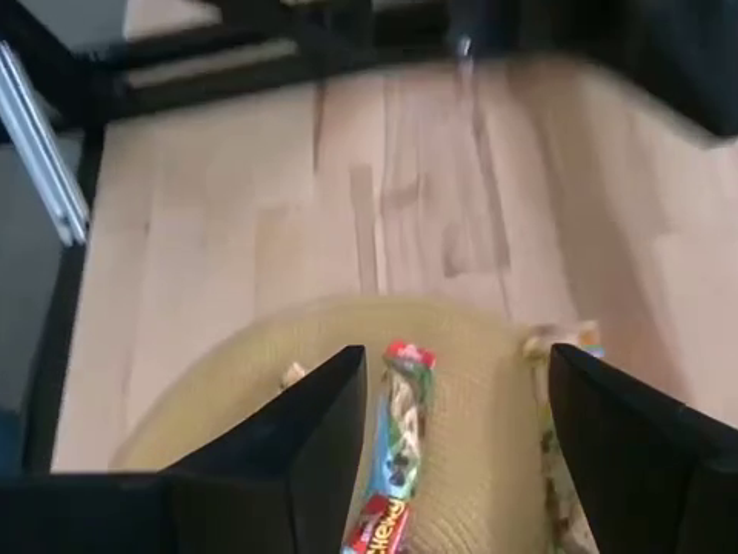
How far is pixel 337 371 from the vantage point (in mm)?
91

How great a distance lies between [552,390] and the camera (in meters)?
0.098

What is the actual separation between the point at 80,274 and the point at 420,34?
0.318 metres

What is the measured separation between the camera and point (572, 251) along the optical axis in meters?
0.306

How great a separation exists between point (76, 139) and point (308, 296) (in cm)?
27.0

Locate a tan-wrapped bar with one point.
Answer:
[563,487]

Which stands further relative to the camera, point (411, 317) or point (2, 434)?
point (2, 434)

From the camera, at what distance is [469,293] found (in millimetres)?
314

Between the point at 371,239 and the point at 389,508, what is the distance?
6.69 inches

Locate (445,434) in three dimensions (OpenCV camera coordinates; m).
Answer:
(0.045, 0.092, 0.287)

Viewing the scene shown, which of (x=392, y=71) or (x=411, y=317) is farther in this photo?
(x=392, y=71)

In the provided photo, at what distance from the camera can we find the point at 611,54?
15.6cm

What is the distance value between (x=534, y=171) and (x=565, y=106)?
5.7 centimetres

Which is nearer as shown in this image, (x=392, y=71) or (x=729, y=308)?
(x=729, y=308)

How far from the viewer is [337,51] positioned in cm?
38.7

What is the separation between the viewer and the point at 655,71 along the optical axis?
140mm

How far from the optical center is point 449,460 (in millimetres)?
281

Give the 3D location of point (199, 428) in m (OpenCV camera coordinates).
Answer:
(-0.108, 0.097, 0.328)
